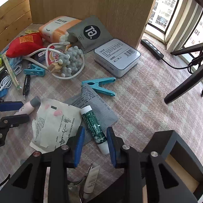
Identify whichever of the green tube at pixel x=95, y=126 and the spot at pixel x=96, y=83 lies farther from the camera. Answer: The spot at pixel x=96, y=83
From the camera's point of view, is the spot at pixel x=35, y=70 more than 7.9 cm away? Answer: Yep
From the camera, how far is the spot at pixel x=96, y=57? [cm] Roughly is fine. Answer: About 15 cm
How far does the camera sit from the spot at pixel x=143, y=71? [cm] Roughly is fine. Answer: About 16 cm
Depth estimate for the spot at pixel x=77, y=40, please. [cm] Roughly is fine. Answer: About 17 cm
